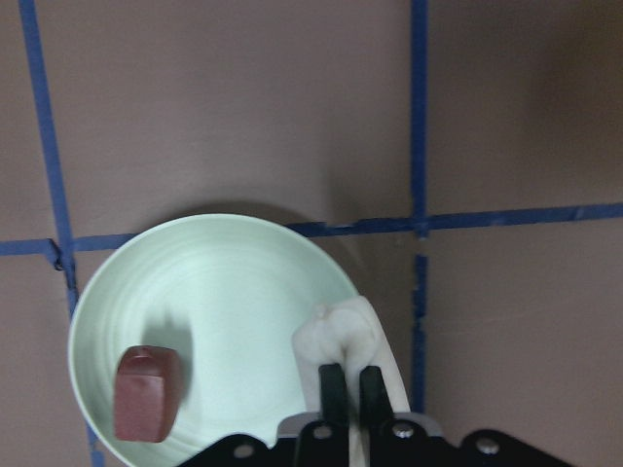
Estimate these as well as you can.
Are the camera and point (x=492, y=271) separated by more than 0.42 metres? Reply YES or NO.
NO
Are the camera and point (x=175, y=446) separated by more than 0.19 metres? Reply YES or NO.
YES
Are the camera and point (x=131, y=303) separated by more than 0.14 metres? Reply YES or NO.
YES
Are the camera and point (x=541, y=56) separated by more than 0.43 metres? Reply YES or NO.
NO
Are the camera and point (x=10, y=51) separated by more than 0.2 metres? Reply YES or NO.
YES
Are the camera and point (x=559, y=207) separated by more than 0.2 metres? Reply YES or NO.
YES
